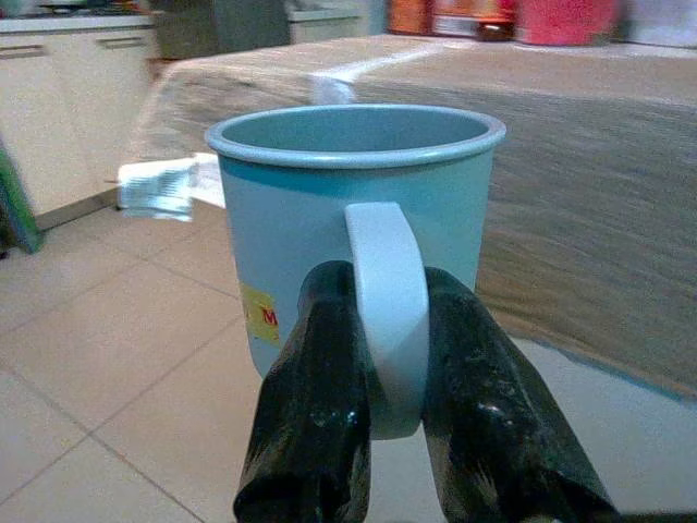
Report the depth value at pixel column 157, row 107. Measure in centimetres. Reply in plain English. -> From where the picture was taken, pixel column 157, row 107 is about 46.7 cm away.
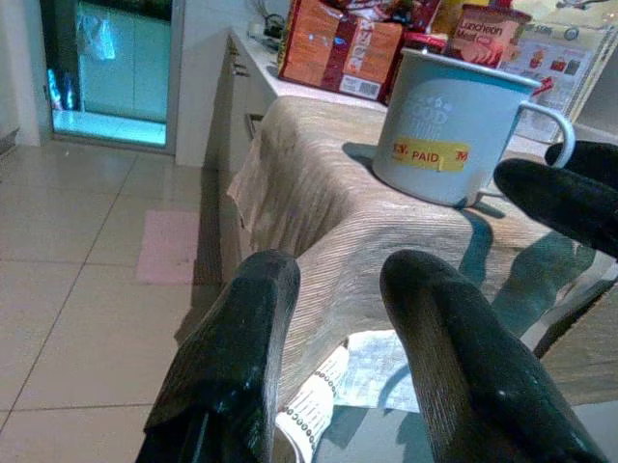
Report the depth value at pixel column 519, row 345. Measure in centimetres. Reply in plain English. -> From where the picture was taken, pixel column 519, row 345 is about 6.5 cm away.
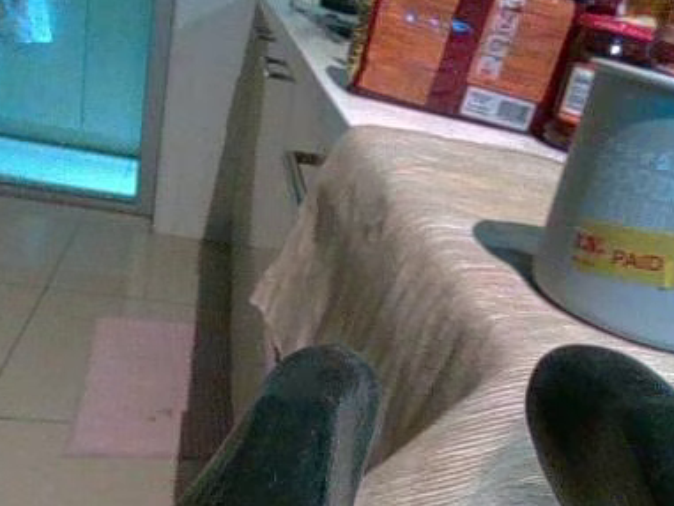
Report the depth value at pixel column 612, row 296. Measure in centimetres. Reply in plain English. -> From where the picture was taken, pixel column 612, row 296 is about 23.3 cm away.
